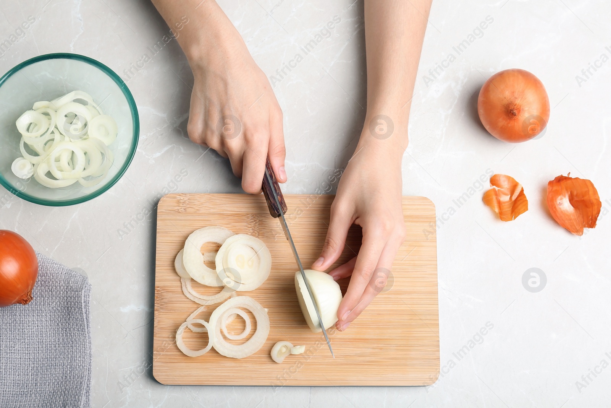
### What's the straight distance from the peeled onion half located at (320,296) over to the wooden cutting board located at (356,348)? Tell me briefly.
Estimated: 7.6 cm.

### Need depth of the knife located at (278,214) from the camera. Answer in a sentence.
It's 51.2 cm away.

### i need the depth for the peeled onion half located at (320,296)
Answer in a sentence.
It's 48.8 cm away.

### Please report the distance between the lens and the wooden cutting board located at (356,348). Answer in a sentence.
It's roughly 52.2 cm from the lens.

